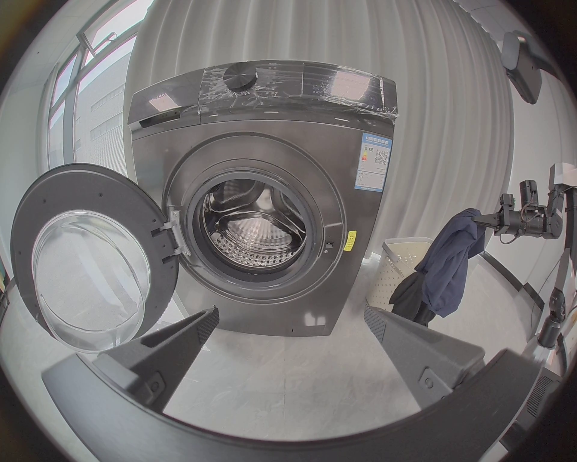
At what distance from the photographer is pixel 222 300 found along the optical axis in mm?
459

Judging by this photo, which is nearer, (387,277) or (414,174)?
(387,277)

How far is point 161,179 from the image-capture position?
0.29m

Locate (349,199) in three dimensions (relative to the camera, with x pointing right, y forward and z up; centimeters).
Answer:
(12.5, 30.2, 6.4)

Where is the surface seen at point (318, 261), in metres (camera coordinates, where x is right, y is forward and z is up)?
(0.074, 0.383, -0.077)

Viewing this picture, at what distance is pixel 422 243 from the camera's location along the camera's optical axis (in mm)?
673

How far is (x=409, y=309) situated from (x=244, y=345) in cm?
63.4

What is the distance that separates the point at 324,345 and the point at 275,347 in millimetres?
199

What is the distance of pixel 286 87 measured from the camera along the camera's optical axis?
8.04 inches

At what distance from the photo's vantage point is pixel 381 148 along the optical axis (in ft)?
0.82

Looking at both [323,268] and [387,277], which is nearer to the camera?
[323,268]

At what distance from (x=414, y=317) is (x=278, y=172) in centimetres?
65.5

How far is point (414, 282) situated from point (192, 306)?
31.42 inches

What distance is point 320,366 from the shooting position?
0.46m

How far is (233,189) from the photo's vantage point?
59.9 cm

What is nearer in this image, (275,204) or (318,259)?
(318,259)

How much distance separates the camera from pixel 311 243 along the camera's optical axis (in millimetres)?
356
